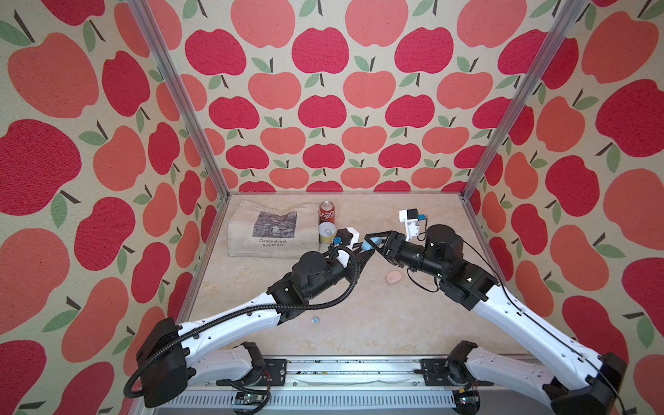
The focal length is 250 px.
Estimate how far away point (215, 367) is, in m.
0.534
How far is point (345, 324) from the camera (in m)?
0.846
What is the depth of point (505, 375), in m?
0.542
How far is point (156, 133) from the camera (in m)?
0.803
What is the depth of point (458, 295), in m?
0.501
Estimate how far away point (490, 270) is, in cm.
98.1
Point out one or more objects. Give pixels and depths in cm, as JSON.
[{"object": "pink earbud charging case", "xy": [392, 277], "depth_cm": 92.8}, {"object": "beige Monet tote bag", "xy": [256, 229], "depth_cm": 99.3}, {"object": "red cola can", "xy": [327, 213], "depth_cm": 103.0}]
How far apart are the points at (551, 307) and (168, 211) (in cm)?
129.8
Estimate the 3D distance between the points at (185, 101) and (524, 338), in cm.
117.6
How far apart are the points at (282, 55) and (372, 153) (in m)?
0.511
